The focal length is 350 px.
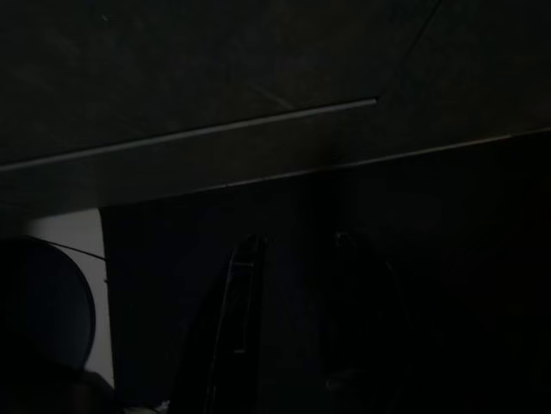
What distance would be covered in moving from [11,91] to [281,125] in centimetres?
24.3

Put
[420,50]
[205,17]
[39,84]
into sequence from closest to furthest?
1. [205,17]
2. [39,84]
3. [420,50]

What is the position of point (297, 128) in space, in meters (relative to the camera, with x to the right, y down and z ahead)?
(0.023, -0.089, 0.414)

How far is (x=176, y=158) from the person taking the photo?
0.442m

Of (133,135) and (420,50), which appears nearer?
(420,50)

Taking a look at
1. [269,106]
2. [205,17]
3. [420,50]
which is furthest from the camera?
[269,106]

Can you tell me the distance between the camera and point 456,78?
358 mm

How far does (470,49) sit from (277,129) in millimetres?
203

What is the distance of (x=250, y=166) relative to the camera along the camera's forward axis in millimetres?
550

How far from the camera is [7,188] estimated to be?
1.462 ft

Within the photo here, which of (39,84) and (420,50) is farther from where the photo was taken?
(420,50)

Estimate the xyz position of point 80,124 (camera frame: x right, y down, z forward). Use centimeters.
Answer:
(-17.7, -7.1, 31.3)

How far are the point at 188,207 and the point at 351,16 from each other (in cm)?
49.6

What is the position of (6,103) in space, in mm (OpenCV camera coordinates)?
(-204, -75, 261)

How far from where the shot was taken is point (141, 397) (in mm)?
607

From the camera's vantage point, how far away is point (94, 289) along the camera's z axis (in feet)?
2.107

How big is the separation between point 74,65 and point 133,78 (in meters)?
0.039

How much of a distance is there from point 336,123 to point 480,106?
0.657 feet

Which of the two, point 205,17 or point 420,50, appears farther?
point 420,50

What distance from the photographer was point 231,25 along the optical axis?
0.732 feet

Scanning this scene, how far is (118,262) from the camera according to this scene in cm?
65.0

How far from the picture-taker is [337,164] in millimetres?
629

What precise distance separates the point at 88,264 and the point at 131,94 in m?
0.482
